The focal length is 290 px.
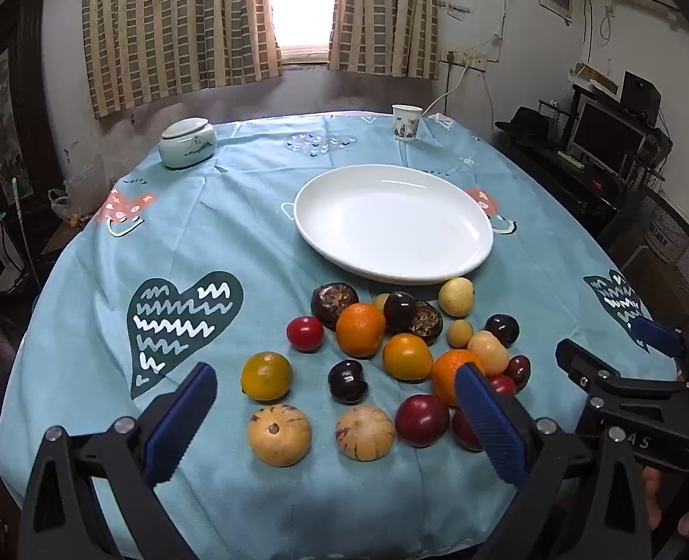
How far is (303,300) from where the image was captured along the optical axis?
0.944 feet

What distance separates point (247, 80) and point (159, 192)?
75.9 centimetres

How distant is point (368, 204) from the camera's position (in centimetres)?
41.0

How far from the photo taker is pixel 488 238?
32.8 cm

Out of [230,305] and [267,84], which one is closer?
[230,305]

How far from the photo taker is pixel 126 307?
0.892 ft

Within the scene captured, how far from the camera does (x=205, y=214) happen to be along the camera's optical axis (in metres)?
0.396

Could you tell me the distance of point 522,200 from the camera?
17.63 inches

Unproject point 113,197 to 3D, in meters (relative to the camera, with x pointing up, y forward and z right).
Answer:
(0.154, 0.404, -0.428)

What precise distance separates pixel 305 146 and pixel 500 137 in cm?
123.6

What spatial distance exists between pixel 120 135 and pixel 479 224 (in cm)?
151.9

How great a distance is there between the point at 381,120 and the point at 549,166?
824 mm

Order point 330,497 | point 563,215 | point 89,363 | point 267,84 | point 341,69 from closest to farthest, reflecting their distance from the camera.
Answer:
point 330,497
point 89,363
point 563,215
point 341,69
point 267,84

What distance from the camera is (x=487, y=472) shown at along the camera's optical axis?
0.168 m

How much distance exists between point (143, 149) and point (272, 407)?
144.4 centimetres

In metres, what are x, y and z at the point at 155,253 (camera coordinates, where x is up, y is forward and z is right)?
(0.036, 0.331, -0.252)

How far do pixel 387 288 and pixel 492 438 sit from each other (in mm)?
234

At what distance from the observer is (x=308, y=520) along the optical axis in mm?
145

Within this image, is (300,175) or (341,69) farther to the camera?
(341,69)

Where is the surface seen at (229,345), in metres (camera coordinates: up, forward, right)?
(-0.060, 0.249, -0.105)

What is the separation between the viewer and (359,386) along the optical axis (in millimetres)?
212

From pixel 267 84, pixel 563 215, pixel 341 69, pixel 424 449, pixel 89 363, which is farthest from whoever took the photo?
pixel 267 84

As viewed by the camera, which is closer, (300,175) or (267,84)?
(300,175)
